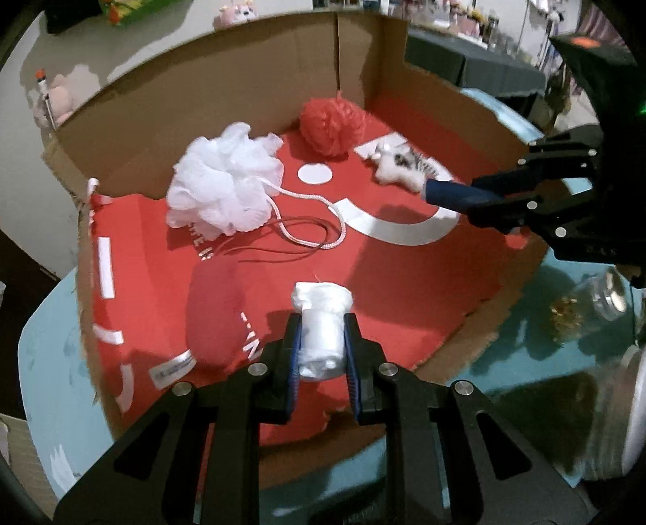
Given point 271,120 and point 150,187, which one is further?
point 271,120

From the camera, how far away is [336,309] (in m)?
0.114

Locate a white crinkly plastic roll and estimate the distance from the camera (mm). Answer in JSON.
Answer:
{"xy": [322, 335], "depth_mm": 98}

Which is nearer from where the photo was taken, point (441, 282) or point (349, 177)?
point (441, 282)

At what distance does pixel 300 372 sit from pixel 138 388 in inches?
4.27

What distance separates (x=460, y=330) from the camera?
0.446 ft

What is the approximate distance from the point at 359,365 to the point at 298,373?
0.025 metres

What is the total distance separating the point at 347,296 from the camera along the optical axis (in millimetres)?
120

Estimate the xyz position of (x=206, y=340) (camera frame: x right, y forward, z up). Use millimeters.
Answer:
(-66, 128, -48)

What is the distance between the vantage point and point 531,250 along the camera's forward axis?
14.9 centimetres

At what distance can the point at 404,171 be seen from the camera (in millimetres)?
207

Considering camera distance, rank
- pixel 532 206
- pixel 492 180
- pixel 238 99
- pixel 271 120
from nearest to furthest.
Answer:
pixel 532 206
pixel 492 180
pixel 238 99
pixel 271 120

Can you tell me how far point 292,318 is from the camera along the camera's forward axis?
10.8cm

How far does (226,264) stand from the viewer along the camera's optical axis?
0.154 meters

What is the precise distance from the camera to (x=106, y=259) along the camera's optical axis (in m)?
0.141

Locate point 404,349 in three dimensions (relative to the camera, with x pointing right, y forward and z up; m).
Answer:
(0.052, 0.142, -0.057)

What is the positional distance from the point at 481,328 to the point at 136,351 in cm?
21.3

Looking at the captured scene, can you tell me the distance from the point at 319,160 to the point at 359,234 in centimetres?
9.5
